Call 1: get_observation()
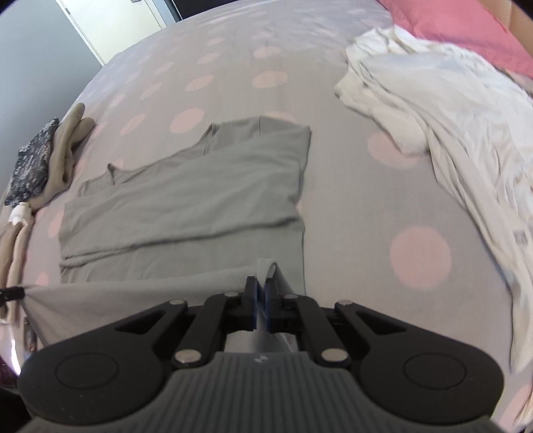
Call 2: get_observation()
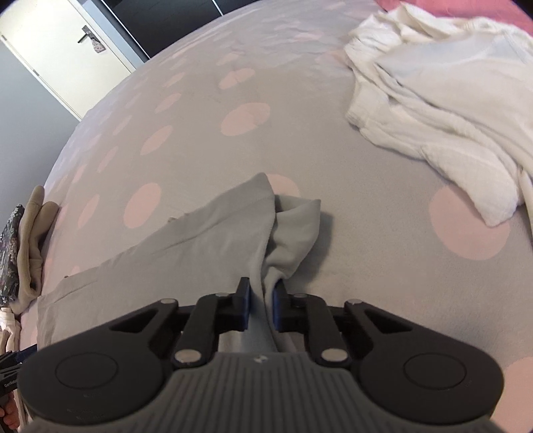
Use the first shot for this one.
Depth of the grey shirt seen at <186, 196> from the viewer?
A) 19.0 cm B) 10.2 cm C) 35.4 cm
C
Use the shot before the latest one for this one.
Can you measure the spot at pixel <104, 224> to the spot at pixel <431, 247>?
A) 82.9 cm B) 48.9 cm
B
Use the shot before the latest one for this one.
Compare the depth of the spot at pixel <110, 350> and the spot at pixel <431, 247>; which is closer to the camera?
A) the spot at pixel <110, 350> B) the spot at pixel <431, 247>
A
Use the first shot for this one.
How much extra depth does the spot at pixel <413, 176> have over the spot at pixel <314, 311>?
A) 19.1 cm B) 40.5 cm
A
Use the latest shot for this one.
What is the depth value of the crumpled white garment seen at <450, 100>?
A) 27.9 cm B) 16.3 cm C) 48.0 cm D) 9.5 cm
B
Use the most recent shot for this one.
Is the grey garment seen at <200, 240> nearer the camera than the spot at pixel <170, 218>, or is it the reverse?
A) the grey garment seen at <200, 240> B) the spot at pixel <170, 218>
A
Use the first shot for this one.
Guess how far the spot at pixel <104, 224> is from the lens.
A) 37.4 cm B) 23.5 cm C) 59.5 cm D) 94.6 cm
A
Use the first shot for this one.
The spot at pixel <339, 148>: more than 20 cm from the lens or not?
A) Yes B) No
A
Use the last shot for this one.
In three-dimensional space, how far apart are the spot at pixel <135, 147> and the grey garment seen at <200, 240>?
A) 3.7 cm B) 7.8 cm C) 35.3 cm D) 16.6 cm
C
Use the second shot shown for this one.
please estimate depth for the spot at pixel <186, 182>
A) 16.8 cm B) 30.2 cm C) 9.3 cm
B
